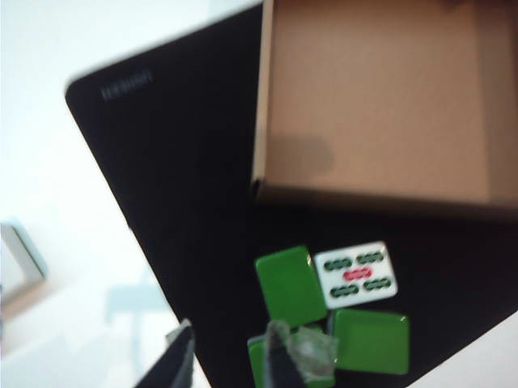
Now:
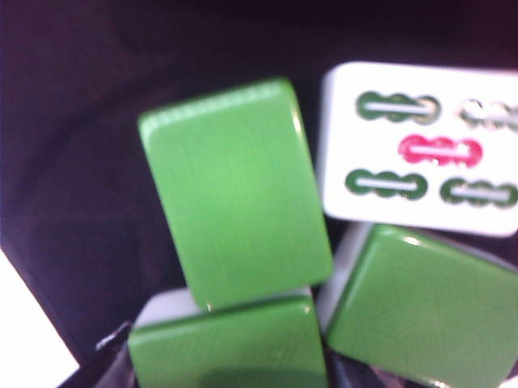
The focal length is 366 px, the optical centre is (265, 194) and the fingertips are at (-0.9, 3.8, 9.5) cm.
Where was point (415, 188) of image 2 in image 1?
[354, 289]
